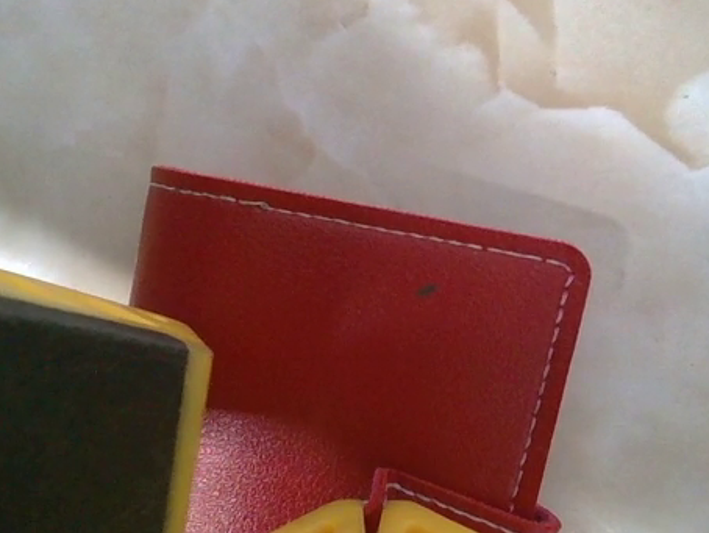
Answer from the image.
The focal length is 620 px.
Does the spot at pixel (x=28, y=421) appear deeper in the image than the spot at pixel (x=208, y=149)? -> No
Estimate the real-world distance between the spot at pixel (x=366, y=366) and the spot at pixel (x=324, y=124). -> 0.044 meters
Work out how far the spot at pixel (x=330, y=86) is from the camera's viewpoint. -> 0.112 meters
